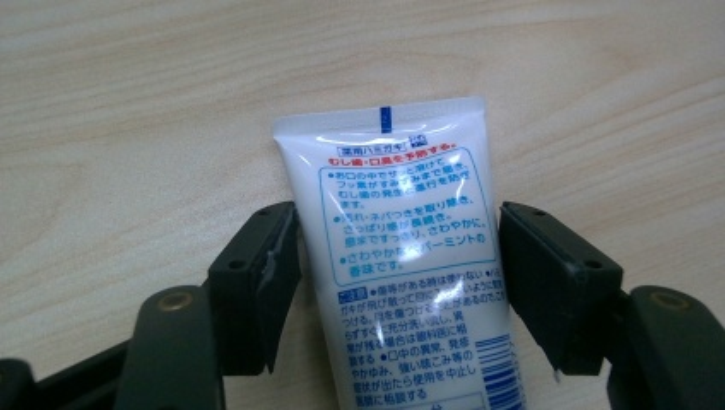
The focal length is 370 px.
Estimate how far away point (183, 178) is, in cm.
10.9
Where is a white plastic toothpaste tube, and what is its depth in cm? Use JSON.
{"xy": [389, 173], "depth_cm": 10.0}
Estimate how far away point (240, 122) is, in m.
0.113
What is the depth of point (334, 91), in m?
0.116
